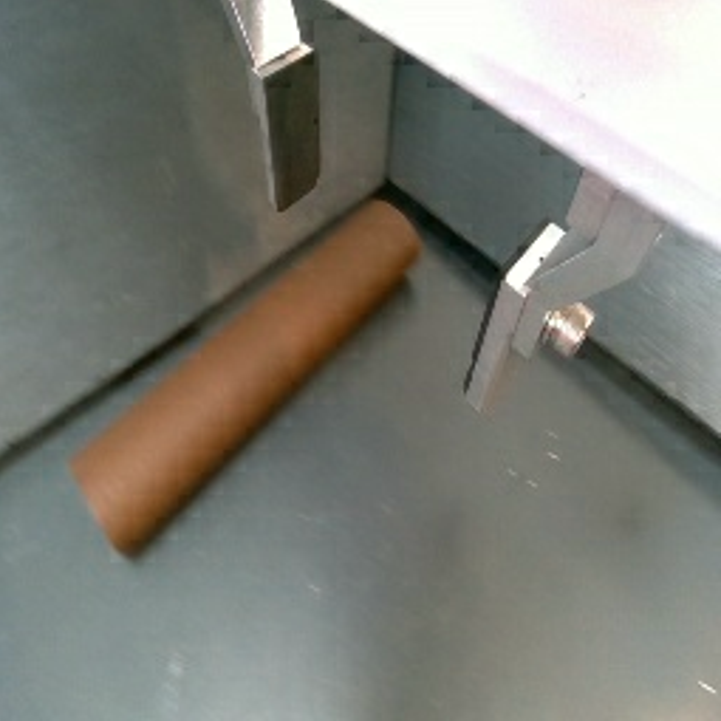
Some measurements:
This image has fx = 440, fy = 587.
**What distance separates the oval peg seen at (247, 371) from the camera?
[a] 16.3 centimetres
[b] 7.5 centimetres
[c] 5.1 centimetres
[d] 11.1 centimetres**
[a]

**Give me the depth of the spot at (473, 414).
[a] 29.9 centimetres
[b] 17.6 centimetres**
[b]

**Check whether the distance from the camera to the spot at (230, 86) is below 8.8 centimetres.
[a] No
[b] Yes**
[a]

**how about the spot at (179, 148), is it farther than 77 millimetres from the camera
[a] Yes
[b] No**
[a]

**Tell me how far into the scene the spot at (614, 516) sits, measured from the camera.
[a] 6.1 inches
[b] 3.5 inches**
[a]

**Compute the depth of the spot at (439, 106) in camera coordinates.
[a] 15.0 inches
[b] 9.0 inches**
[b]

